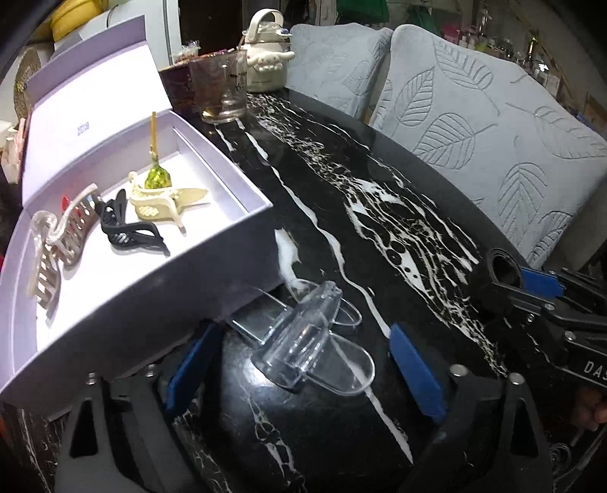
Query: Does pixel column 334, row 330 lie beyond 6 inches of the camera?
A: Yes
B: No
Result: B
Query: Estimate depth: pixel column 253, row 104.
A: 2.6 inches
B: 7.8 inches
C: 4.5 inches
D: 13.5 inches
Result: D
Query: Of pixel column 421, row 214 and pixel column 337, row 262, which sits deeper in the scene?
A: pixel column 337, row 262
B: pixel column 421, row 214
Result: B
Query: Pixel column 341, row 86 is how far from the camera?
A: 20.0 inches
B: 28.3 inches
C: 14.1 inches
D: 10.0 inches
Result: A
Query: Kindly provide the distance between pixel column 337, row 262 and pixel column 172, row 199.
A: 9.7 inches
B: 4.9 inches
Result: B
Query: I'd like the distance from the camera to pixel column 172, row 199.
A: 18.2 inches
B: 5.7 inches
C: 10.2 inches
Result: B
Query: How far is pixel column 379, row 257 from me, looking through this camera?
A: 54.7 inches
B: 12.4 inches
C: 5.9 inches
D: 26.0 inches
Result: C
